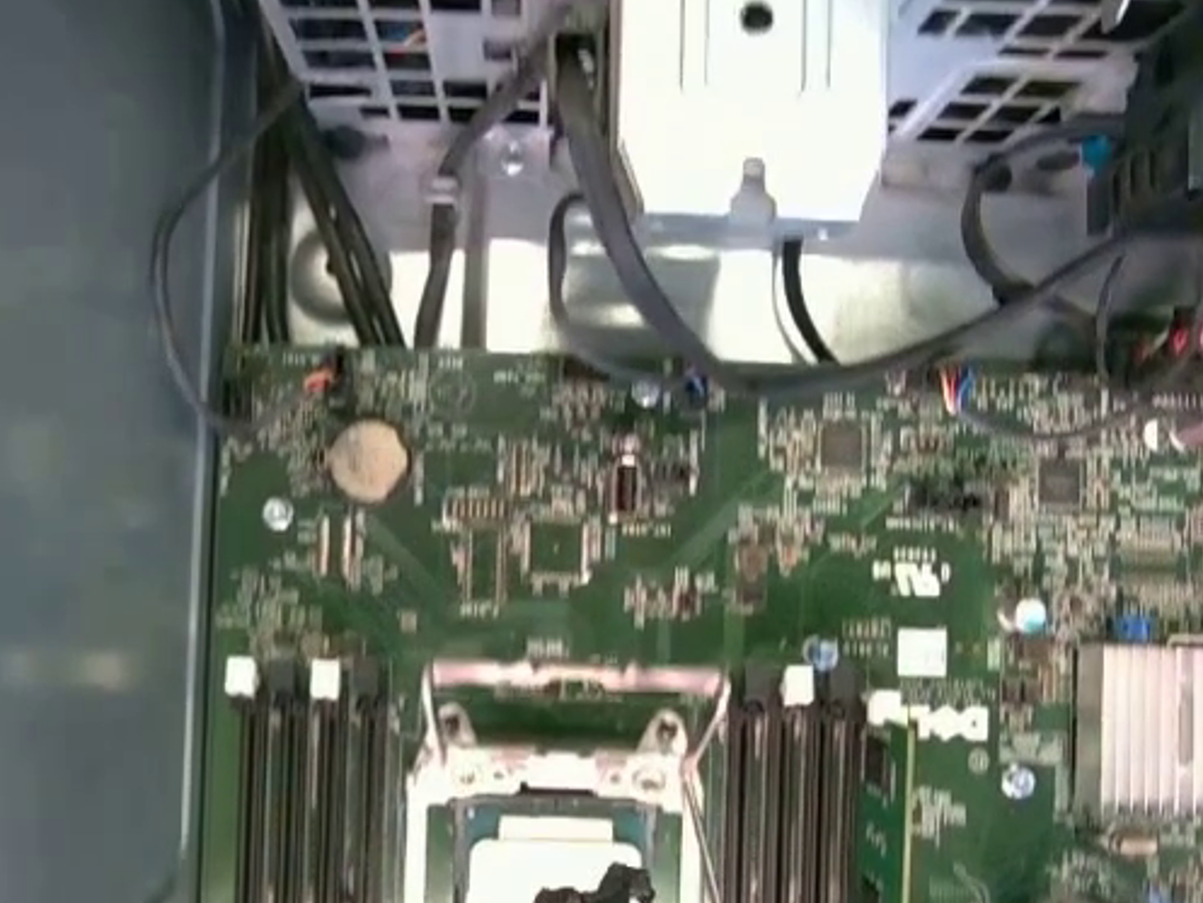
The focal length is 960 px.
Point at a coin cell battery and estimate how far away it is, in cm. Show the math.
Position in the image: (366, 458)
Edges: (338, 489), (398, 429)
Apparent span = √((398 - 338)² + (489 - 429)²) = 85 px
True span ≈ 2.2 cm
Distance from the camera = focal length · true span / apparent span = 960 · 2.2 / 85 = 24.8 cm
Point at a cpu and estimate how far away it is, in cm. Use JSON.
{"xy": [526, 863], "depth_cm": 24.0}
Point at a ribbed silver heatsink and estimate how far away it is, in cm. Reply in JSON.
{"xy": [1170, 725], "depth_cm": 24.2}
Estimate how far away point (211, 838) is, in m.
0.25
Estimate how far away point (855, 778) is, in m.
0.24
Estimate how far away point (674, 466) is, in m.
0.25
